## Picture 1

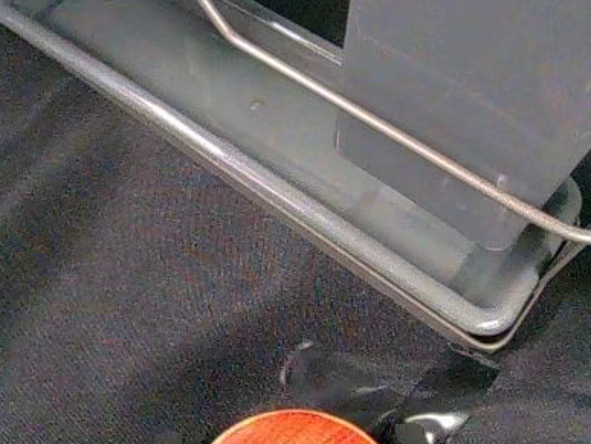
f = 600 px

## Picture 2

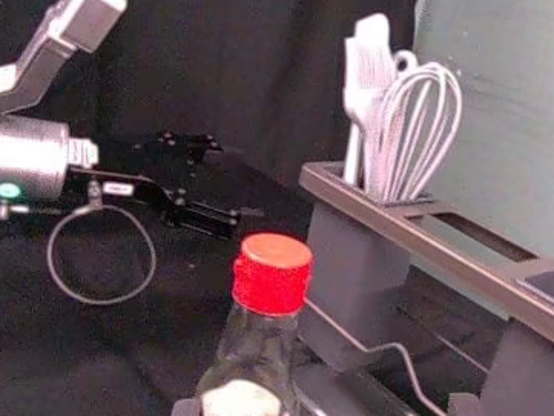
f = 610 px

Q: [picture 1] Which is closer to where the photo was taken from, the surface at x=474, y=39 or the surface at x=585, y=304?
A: The surface at x=474, y=39.
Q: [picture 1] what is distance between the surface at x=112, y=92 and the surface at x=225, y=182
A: 2.2 in.
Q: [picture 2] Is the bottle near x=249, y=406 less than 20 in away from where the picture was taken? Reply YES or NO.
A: YES.
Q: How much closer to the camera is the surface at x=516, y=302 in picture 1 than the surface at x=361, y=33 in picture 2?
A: 8.4 in.
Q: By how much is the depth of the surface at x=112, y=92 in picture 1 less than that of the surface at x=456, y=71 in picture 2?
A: 28.1 in.
